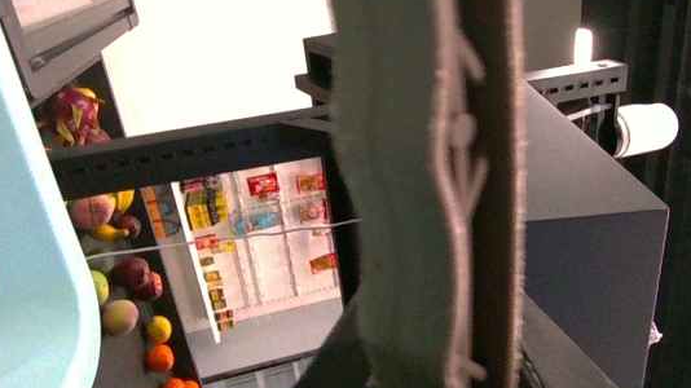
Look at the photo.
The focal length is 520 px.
how far up or down should you move the gripper, in its own frame, to line up on the pale teal basket located at (7, 267), in millimeters?
The up/down offset of the pale teal basket located at (7, 267) from the tool axis, in the end effector's frame, is 71 mm down.

How far past the fingertips, in the pointing direction, is the pale teal basket located at (7, 267), in millimeters?
The fingertips would come level with the pale teal basket located at (7, 267) after a forward move of 77 mm.

Give the lateral move that would center the gripper on the pale teal basket located at (7, 267). (Unit: millimeters)
The lateral shift required before the jaws line up with the pale teal basket located at (7, 267) is 158 mm to the left.

